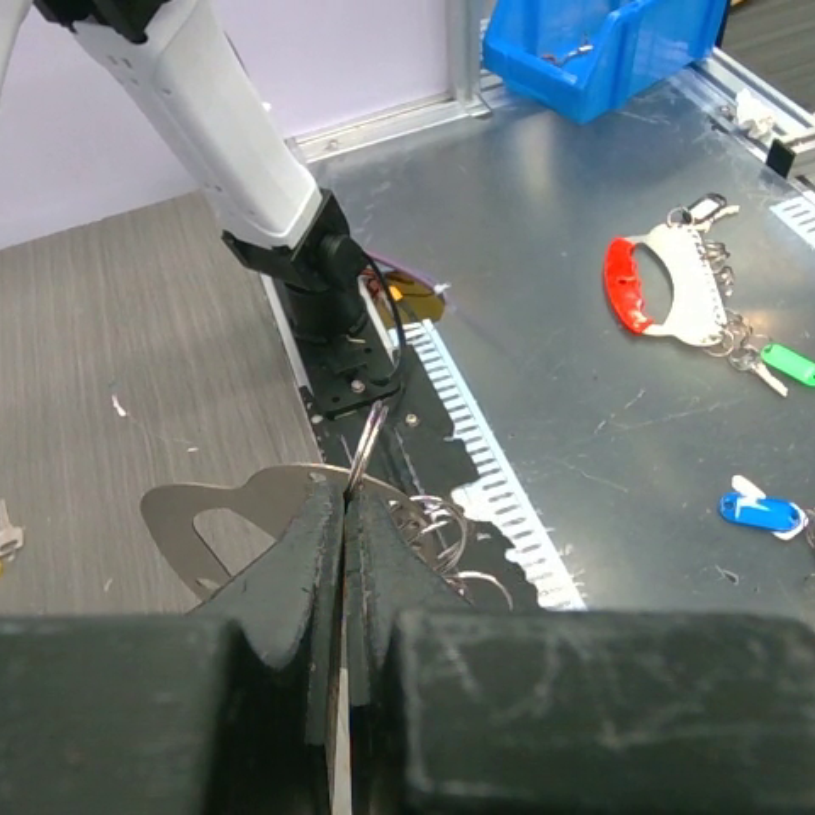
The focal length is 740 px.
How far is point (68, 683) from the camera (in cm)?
3.3
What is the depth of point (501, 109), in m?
0.833
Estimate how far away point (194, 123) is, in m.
0.403
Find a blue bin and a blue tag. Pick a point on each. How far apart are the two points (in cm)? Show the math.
Blue bin: at (600, 43), depth ~ 71.6 cm
Blue tag: at (764, 513), depth ~ 48.4 cm
Gap across the image ~ 43.1 cm
Depth gap = 71.6 - 48.4 = 23.2 cm
Distance = sqrt(gap across the image**2 + depth gap**2) = sqrt(43.1**2 + 23.2**2) = 48.9 cm
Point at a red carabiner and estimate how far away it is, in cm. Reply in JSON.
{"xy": [620, 267], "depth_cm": 63.7}
